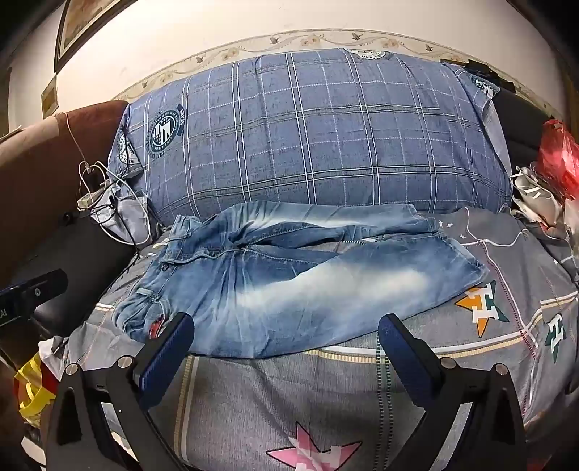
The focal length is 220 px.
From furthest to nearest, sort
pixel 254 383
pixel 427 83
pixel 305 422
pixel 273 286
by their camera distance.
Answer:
pixel 427 83
pixel 273 286
pixel 254 383
pixel 305 422

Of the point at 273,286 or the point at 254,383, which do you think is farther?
the point at 273,286

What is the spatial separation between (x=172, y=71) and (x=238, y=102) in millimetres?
503

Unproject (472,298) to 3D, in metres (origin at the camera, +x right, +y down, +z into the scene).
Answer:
(0.260, 0.071, 0.230)

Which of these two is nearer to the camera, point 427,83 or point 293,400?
point 293,400

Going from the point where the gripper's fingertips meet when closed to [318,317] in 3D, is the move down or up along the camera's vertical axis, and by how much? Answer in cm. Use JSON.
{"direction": "down", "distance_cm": 4.7}

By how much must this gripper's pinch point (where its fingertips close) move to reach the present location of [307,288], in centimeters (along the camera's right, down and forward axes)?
(2.3, 1.4, 14.9)

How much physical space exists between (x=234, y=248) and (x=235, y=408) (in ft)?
0.846

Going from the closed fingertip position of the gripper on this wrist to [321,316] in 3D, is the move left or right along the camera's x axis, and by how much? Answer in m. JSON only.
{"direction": "right", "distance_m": 0.038}

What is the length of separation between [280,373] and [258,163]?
1.440 ft

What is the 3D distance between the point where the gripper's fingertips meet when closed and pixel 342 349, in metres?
0.138

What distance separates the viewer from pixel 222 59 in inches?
22.65

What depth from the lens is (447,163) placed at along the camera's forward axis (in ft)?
1.386

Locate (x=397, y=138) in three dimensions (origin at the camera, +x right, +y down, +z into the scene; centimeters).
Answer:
(25.5, -25.5, 43.2)

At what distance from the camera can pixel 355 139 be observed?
450mm

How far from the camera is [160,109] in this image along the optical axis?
0.484 metres

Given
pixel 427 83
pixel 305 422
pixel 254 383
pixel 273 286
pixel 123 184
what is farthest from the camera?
pixel 123 184

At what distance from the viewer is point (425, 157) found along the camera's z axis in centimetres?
43.0

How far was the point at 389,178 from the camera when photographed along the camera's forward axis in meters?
0.463

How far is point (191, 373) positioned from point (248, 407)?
0.082 meters

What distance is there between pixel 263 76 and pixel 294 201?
0.336 meters

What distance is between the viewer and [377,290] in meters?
0.279

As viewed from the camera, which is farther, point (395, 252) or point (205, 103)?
point (205, 103)

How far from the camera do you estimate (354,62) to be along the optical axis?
0.399 meters

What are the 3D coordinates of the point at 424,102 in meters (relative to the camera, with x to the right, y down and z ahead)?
(0.340, -0.363, 0.394)

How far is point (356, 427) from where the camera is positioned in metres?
0.154

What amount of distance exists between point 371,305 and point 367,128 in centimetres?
39.7
